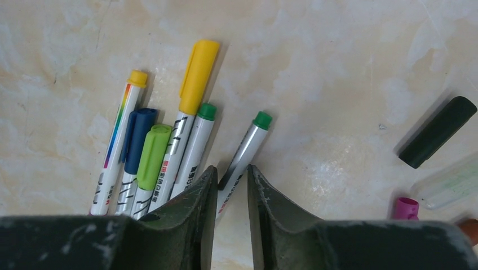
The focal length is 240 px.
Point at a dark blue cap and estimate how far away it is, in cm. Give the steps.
Position in the image: (141, 120)
Opposite edges: (125, 170), (145, 108)
Size in pixels = √((145 − 125)² + (170 − 108)²) = 65 px
Physical size ≈ 4.1 cm
Depth = focal length × physical size / size in pixels = 240 × 4.1 / 65 = 15.1 cm
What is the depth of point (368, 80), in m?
0.132
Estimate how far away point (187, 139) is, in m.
0.145
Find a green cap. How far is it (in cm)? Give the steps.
Position in the image: (158, 135)
Opposite edges: (142, 188), (161, 124)
Size in pixels = √((161 − 142)² + (188 − 124)²) = 67 px
Physical size ≈ 4.2 cm
Depth = focal length × physical size / size in pixels = 240 × 4.2 / 67 = 15.0 cm
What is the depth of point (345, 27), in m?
0.128
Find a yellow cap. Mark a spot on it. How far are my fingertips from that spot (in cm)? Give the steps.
Where the fingertips would meet: pixel (232, 170), depth ≈ 14.9 cm
Yellow cap: pixel (201, 58), depth ≈ 13.0 cm
Forward = object depth − fingertip depth = 13.0 − 14.9 = -1.9 cm
Right of the fingertips ≈ -1.6 cm
Down from the fingertips ≈ -6.2 cm
Total distance = √(forward² + right² + down²) = √((-1.9)² + (-1.6)² + (-6.2)²) = 6.7 cm
